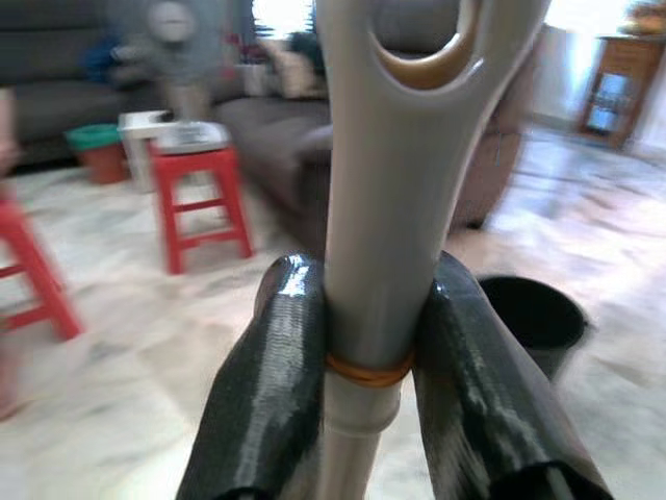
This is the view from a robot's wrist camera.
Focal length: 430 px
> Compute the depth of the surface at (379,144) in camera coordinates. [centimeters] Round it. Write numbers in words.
six centimetres
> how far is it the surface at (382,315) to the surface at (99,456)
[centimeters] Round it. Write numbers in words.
one hundred nine centimetres
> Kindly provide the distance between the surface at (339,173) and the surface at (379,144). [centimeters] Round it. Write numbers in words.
one centimetre
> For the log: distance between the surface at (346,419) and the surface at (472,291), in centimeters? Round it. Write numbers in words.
four centimetres
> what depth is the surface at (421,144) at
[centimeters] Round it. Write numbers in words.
six centimetres
